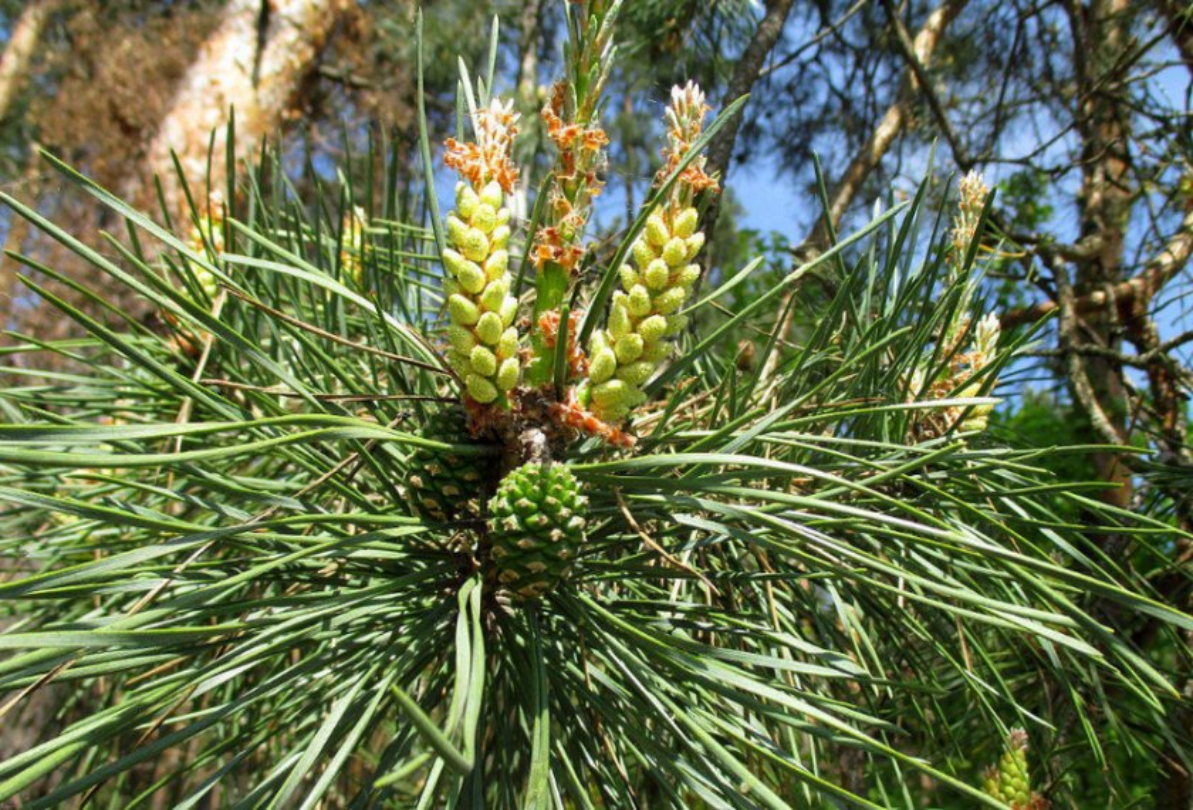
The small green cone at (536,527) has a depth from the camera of 24.3 cm.
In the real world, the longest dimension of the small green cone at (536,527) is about 2.8 cm.
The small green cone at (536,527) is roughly 2.0 cm across.
